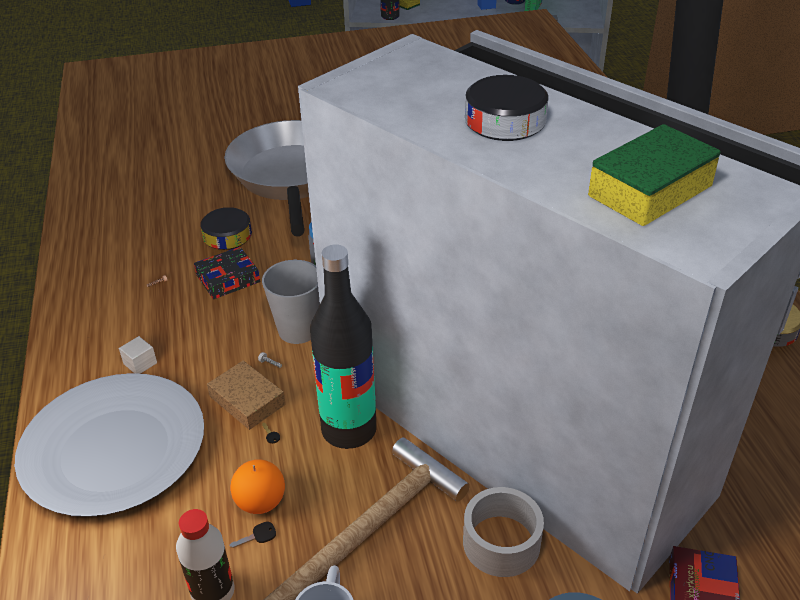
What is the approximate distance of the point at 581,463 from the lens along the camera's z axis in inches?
37.80

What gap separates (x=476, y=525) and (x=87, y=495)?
492mm

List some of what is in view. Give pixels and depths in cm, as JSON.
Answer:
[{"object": "can", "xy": [226, 228], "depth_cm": 150.5}, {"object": "sponge", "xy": [653, 174], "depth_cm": 77.8}]

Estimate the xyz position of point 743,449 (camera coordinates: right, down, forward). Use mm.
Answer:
(454, 197, 1168)

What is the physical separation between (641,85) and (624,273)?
2.67 m

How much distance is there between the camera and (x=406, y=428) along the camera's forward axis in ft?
3.94

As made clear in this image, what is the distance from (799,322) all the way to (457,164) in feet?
2.31

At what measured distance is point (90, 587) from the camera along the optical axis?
40.50 inches

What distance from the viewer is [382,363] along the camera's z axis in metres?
1.16

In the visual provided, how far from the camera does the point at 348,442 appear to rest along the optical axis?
1.17 metres

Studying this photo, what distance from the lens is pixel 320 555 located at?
3.369 ft

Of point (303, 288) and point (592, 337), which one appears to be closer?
point (592, 337)

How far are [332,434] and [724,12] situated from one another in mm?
2072

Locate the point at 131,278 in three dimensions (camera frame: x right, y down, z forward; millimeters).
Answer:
(-444, -36, 1463)

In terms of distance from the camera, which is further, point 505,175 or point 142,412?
point 142,412

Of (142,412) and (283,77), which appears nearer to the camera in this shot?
(142,412)

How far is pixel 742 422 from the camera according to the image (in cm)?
100.7

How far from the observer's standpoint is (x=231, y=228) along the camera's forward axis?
1505 mm
